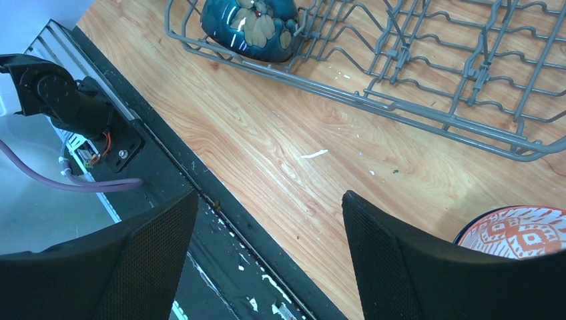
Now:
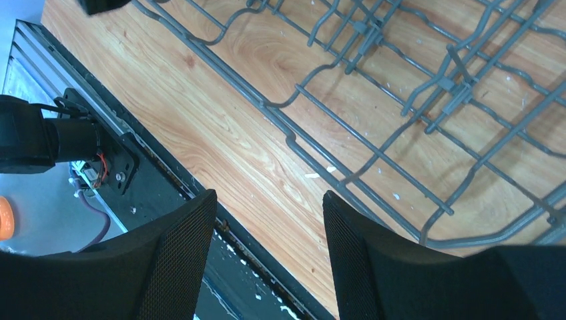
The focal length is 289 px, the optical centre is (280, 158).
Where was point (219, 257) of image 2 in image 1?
[208, 230]
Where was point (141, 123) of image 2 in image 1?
[156, 111]
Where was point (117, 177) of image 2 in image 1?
[120, 153]
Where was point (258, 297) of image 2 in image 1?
[241, 267]
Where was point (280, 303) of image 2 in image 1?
[262, 272]
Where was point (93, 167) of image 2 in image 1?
[92, 147]
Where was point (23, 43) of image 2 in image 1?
[49, 38]
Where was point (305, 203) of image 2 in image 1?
[298, 179]
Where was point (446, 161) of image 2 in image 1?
[408, 146]
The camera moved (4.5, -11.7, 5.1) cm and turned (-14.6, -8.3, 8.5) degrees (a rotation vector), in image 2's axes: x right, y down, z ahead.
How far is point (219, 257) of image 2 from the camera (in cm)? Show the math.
Same point in image 1: (208, 230)
Lens distortion: small
Without the rotation = (208, 230) rotated by (14.6, 8.3, -8.5) degrees = (258, 161)
Disparity in y = 161 − 257 = -96 px
Pixels from centre = 161 − 158 = 3 px
Depth = (focal length × move down − pixels from centre × move ahead) ÷ disparity = (289 × (-11.7) − 3 × 5.1) ÷ (-96) = (-3381.3 − 15.3) ÷ (-96) = -3396.6 ÷ (-96) = 35.4 cm
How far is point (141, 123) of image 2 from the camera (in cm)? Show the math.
Same point in image 1: (156, 111)
Lens distortion: small
Without the rotation = (156, 111) rotated by (14.6, 8.3, -8.5) degrees = (185, 52)
Disparity in y = 52 − 123 = -71 px
Pixels from centre = 52 − 158 = -106 px
Depth = (focal length × move down − pixels from centre × move ahead) ÷ disparity = (289 × (-11.7) − (-106) × 5.1) ÷ (-71) = (-3381.3 − (-540.6)) ÷ (-71) = -2840.7 ÷ (-71) = 40.0 cm
